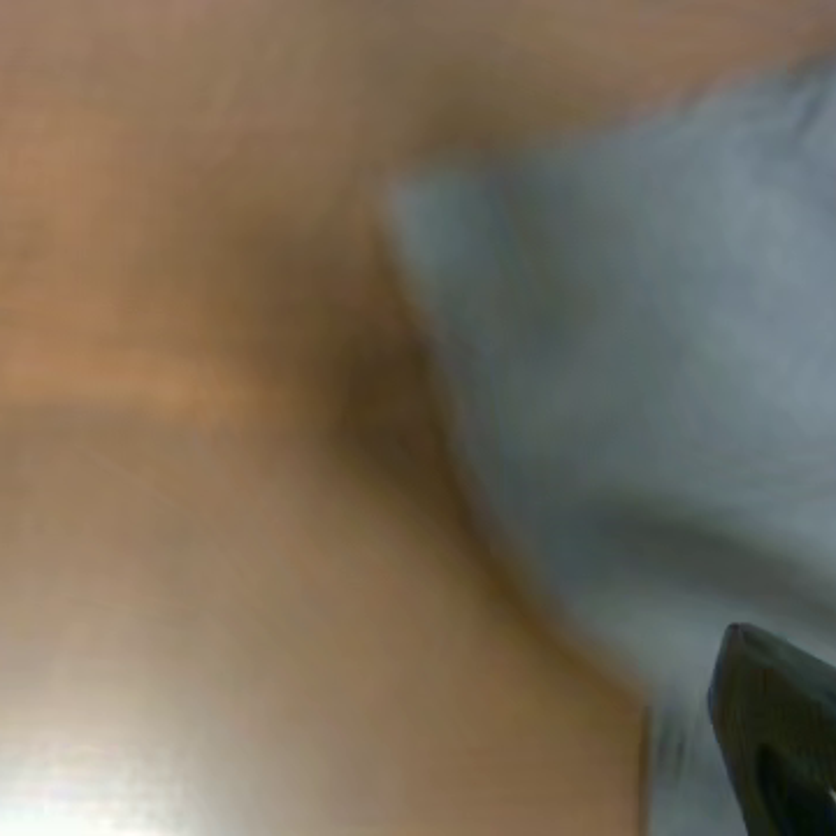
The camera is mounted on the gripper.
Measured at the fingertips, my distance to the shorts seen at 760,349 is 10.7 inches.
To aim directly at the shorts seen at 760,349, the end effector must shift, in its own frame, down.
